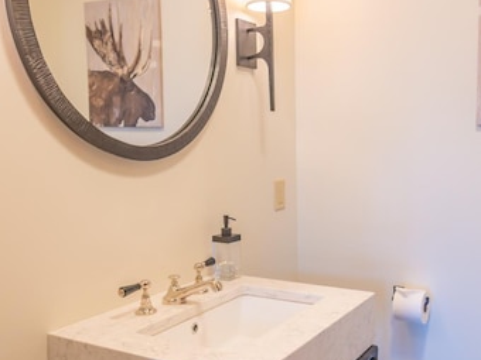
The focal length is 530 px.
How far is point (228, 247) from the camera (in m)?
1.75
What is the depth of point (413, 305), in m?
1.98
